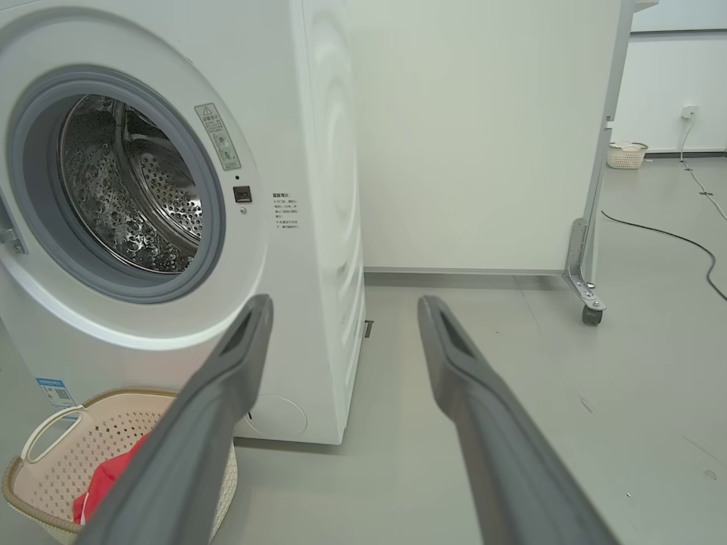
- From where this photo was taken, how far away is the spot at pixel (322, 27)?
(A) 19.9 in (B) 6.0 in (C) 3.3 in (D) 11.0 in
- A
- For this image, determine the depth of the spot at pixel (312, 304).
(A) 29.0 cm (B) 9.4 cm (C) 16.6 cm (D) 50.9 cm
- D
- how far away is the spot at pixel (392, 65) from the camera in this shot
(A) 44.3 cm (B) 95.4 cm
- B
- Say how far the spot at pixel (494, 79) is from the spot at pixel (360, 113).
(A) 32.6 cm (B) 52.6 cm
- A
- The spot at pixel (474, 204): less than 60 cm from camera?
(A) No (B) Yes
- A
